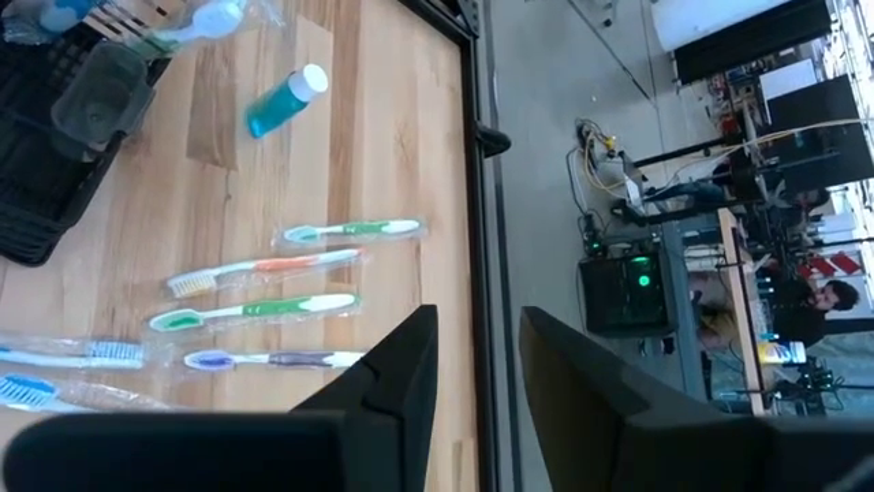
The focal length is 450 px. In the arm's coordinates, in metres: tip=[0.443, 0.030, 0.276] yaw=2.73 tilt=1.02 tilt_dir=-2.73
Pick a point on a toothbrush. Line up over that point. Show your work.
Toothbrush: pixel (178, 320)
Where the gripper would land: (131, 363)
Error right in the image ≈ 0.022 m
Error up in the image ≈ 0.030 m
Image right, in the arm's axes = (cos(yaw), sin(yaw)) = (cos(2.73), sin(2.73)) = (-0.916, 0.400)
Image up, in the arm's axes = (-sin(yaw), cos(yaw)) = (-0.400, -0.916)
Move = error right * image right + error up * image up = 0.022 * (-0.916, 0.400) + 0.030 * (-0.400, -0.916) = (-0.032, -0.019) m
New position = tip + move = (0.443, 0.030) + (-0.032, -0.019) = (0.411, 0.011) m
Distance to move = sqrt((-0.032)^2 + (-0.019)^2) = 0.037 m
Already lined up (within 0.02 m)? 0.037 >= 0.02, so no
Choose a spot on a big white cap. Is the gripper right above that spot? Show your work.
Big white cap: pixel (307, 81)
Where the gripper would land: (131, 363)
Error right in the image ≈ 0.052 m
Error up in the image ≈ 0.203 m
Image right, in the arm's axes = (cos(yaw), sin(yaw)) = (cos(2.73), sin(2.73)) = (-0.916, 0.400)
Image up, in the arm's axes = (-sin(yaw), cos(yaw)) = (-0.400, -0.916)
Move = error right * image right + error up * image up = 0.052 * (-0.916, 0.400) + 0.203 * (-0.400, -0.916) = (-0.129, -0.165) m
New position = tip + move = (0.443, 0.030) + (-0.129, -0.165) = (0.314, -0.135) m
Distance to move = sqrt((-0.129)^2 + (-0.165)^2) = 0.209 m
Lined up (within 0.02 m)? 0.209 >= 0.02, so no
